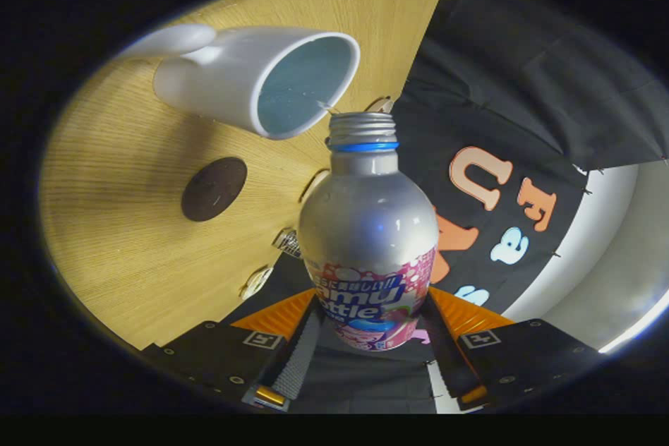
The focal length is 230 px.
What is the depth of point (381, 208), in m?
0.088
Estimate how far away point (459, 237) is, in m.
0.835
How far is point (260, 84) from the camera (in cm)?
7.8
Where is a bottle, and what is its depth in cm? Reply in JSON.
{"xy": [368, 227], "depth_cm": 8.7}
